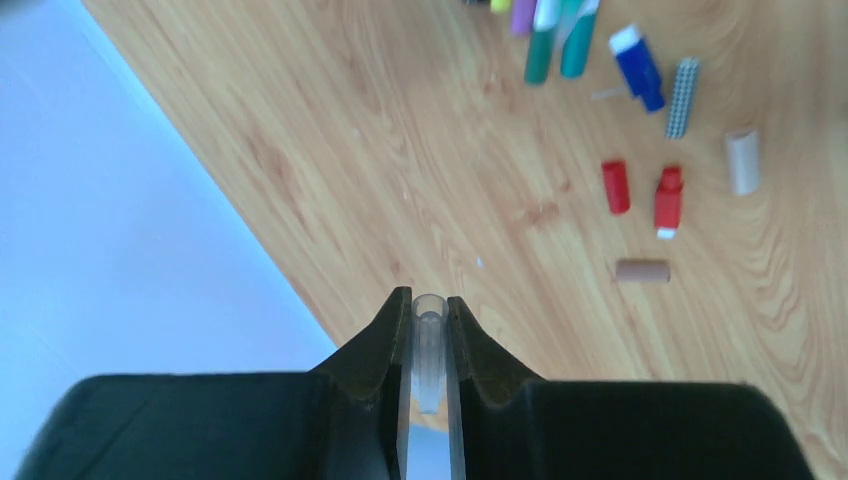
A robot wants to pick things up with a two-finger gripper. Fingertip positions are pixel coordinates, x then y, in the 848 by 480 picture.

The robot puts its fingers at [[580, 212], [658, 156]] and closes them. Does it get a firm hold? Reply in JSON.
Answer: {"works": false, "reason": "slips"}

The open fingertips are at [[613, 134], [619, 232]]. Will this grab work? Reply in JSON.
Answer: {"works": true}

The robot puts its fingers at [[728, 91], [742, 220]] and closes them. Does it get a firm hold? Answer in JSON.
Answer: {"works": true}

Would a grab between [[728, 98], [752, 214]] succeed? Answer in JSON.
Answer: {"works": true}

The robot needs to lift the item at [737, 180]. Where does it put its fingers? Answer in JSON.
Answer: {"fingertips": [[740, 208], [746, 102]]}

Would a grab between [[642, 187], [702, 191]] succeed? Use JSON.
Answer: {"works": true}

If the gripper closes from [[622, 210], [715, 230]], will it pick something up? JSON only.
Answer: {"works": true}

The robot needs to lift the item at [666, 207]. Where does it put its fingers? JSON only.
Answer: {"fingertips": [[637, 196], [706, 202]]}

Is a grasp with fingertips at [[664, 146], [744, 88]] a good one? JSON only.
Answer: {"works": false, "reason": "slips"}

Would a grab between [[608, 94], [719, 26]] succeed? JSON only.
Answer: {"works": true}

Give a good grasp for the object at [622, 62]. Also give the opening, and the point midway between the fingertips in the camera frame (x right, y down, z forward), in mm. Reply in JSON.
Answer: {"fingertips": [[620, 106], [717, 35]], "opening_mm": 50, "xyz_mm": [110, -81, 203]}

